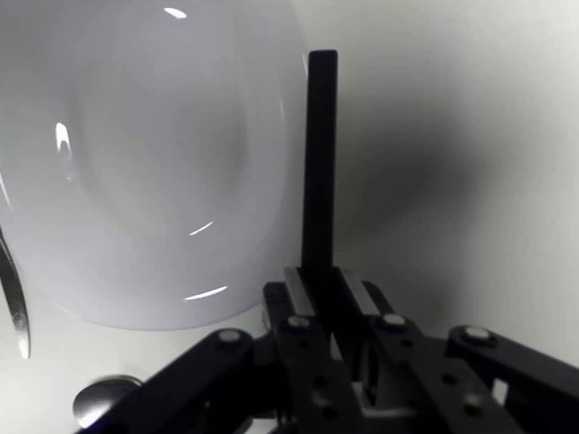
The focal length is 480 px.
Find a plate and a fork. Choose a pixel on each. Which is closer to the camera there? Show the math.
Plate: at (149, 155), depth ≈ 28.8 cm
Fork: at (320, 162), depth ≈ 16.3 cm
Depths: 16.3 < 28.8
Answer: fork
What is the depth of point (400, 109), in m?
0.228
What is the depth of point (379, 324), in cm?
12.2
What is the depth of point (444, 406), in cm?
8.6
